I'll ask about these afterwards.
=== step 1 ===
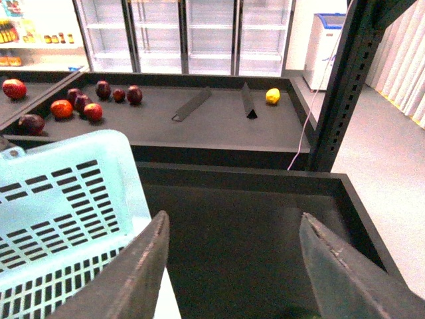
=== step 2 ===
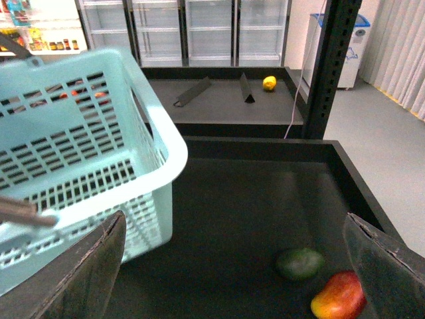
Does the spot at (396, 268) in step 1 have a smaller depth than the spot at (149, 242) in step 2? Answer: no
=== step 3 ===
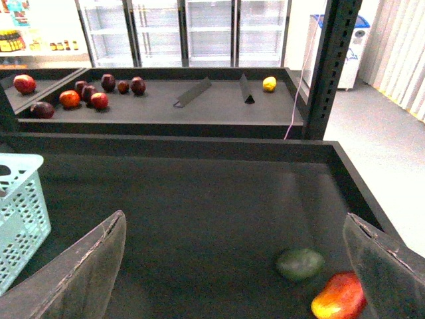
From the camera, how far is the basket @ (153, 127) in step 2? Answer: 275 mm
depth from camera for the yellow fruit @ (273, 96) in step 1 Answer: 1328 mm
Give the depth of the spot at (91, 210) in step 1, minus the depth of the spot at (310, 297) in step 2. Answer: -109 mm
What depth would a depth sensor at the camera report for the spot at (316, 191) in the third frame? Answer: 753 mm
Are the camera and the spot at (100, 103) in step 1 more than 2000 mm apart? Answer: no
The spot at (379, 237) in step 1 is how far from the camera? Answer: 610 mm
